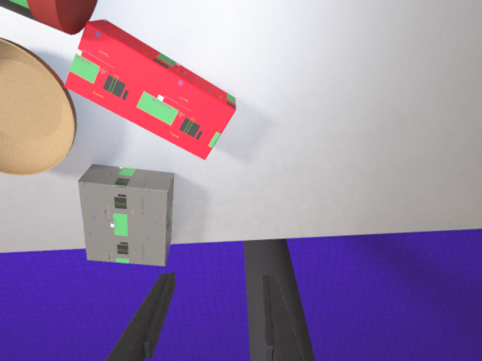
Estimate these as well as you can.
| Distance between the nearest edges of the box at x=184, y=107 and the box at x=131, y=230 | 4.0 cm |
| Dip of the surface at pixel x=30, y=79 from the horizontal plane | 0 deg |
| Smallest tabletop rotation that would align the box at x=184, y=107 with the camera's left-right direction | 32 deg |
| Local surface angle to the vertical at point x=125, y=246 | 90 deg |
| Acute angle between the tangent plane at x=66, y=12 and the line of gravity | 0 deg |
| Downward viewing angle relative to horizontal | 61 deg |
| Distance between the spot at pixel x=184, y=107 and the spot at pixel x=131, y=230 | 12.2 cm |
